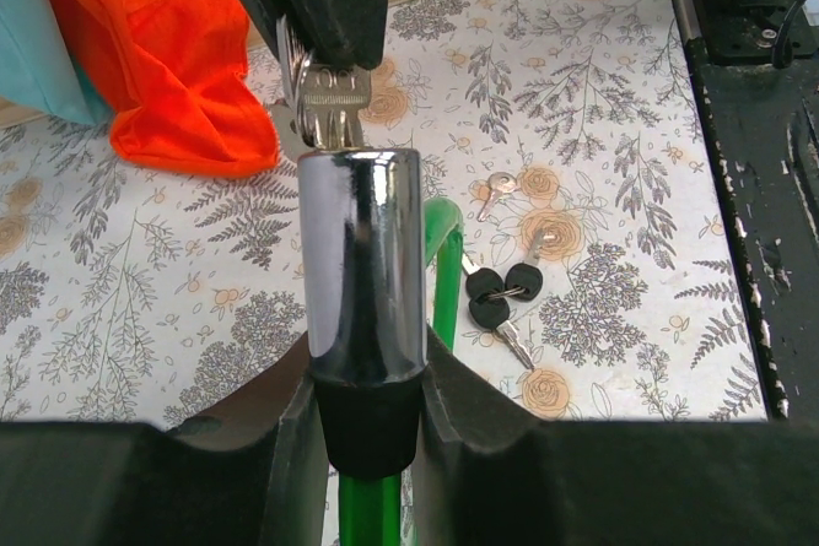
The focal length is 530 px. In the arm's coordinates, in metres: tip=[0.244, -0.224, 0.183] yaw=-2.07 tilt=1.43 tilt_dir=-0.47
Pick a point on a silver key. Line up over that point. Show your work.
Silver key: at (506, 330)
Spot straight below the gripper: (373, 323)
Gap right in the picture: about 0.053 m
Gap up in the picture: about 0.069 m
Picture right, in the arm's axes = (cos(yaw), sin(yaw)) = (cos(-2.07), sin(-2.07)) = (-0.479, -0.878)
Picture up, in the arm's axes = (-sin(yaw), cos(yaw)) = (0.878, -0.479)
Move = gap right * picture right + gap up * picture up = 0.053 * (-0.479, -0.878) + 0.069 * (0.878, -0.479) = (0.035, -0.080) m
New position = tip + move = (0.244, -0.224) + (0.035, -0.080) = (0.279, -0.304) m
Distance to move = sqrt(0.035^2 + (-0.080)^2) = 0.087 m
Lined up before moving (within 0.02 m)? 0.087 >= 0.02, so no
